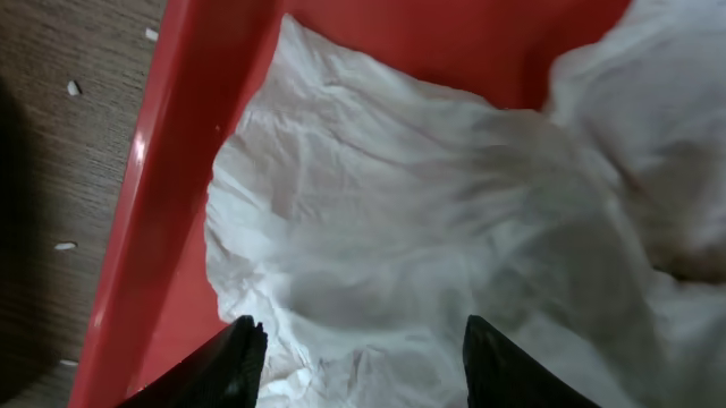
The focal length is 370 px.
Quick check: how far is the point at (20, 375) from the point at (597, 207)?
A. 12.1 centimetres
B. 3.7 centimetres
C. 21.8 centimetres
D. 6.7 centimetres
C
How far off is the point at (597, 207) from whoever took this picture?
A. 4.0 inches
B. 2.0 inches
A
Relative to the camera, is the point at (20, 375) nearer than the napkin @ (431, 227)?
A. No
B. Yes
A
